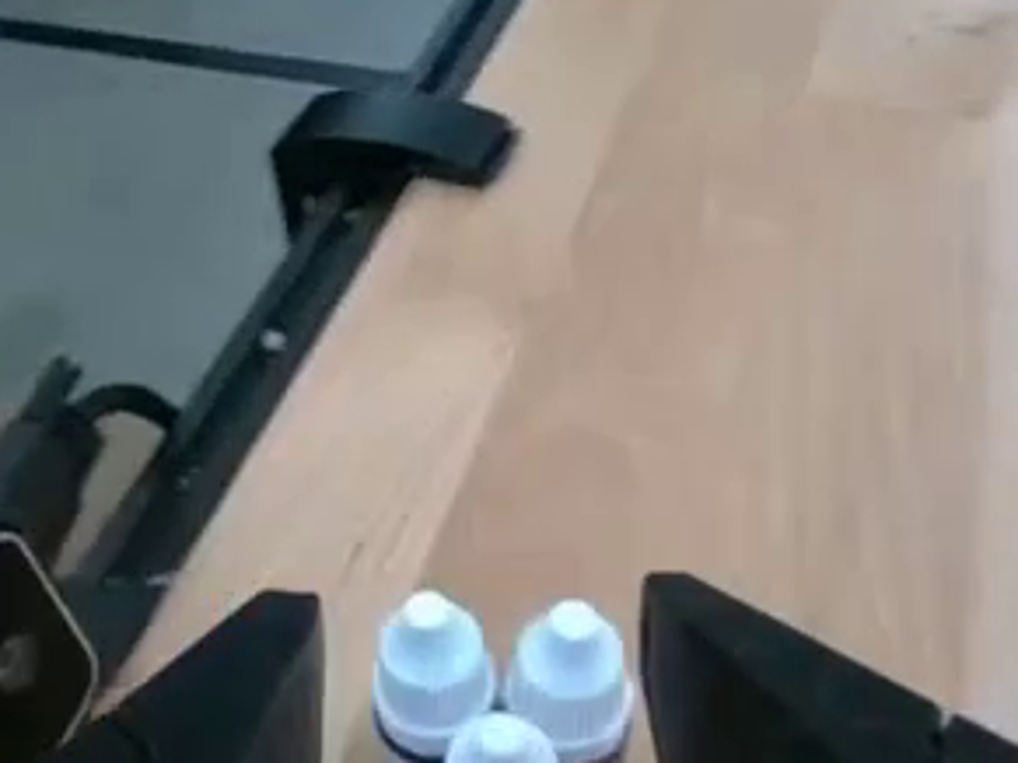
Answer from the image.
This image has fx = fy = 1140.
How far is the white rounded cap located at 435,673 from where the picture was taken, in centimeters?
Roughly 15.1 centimeters.
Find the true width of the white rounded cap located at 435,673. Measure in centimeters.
Around 1.5 centimeters across.
